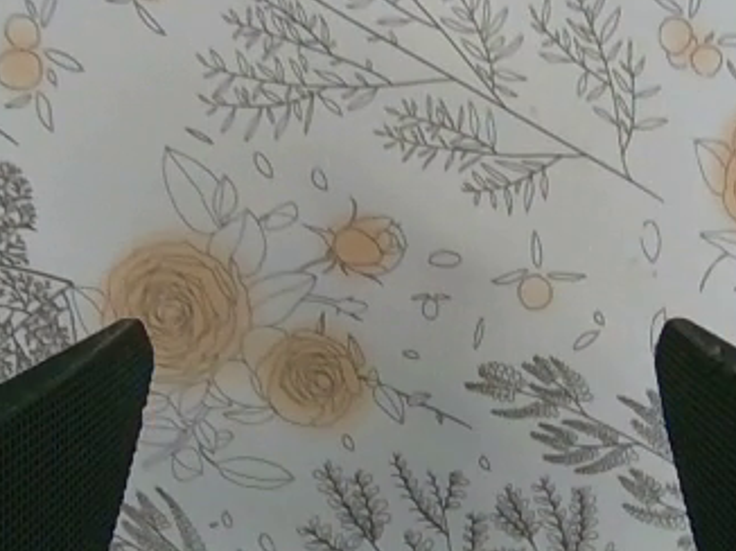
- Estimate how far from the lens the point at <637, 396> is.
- 23.7 cm
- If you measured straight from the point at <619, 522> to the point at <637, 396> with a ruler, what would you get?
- 3.5 cm
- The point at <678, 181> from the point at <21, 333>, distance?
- 18.2 cm
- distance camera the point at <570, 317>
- 23.6 cm
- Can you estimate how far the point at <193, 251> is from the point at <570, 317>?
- 10.3 cm
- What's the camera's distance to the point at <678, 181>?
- 23.0 cm
